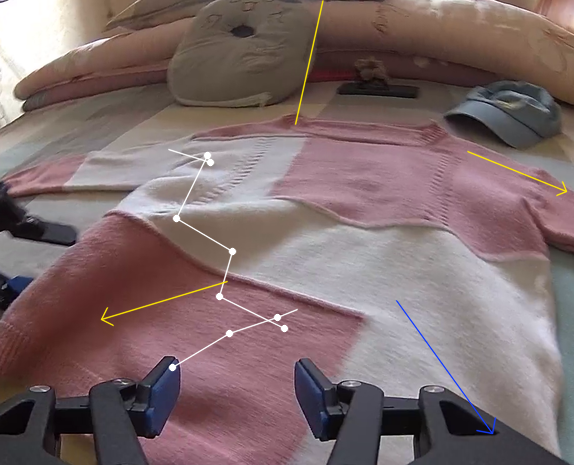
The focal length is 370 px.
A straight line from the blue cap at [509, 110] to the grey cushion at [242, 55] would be 0.494 meters long.
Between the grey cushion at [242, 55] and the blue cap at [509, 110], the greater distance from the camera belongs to the grey cushion.
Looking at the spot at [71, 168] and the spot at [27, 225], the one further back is the spot at [71, 168].
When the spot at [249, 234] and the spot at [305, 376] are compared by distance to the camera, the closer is the spot at [305, 376].
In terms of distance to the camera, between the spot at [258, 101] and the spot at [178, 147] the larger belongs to the spot at [258, 101].
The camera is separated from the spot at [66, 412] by 0.072 meters.
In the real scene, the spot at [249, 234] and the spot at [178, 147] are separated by 0.274 meters, point to point.
